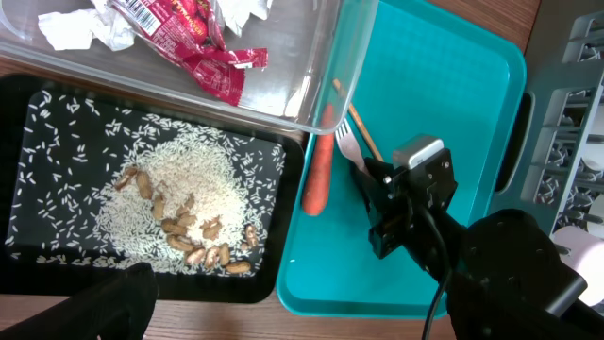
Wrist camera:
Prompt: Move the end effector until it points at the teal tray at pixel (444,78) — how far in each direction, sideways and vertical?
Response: 7.5 in to the right; 0.1 in up.

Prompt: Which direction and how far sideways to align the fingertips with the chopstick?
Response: 2.9 in to the right.

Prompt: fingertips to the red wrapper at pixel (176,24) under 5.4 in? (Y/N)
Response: N.

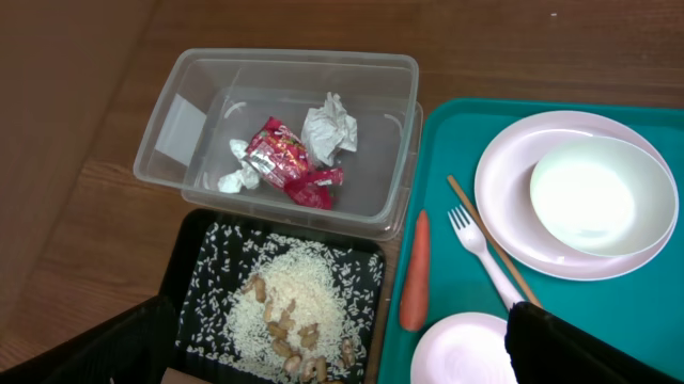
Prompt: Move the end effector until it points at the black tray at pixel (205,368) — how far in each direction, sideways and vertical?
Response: 6.6 in to the left; 11.9 in down.

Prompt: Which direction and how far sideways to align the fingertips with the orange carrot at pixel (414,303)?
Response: 2.9 in to the right.

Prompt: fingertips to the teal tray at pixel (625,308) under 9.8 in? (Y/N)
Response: N.

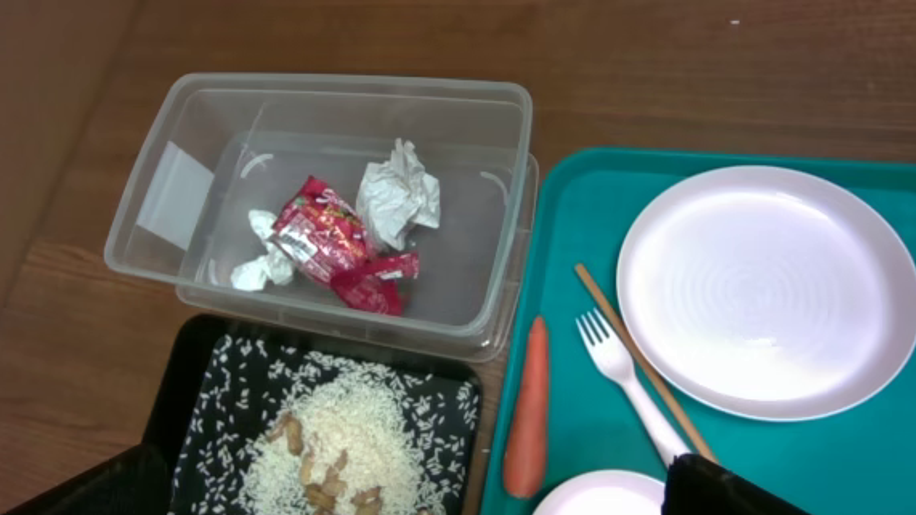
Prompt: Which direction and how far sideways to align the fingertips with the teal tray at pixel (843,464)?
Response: 10.8 in to the right.

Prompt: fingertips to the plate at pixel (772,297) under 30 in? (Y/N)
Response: Y.

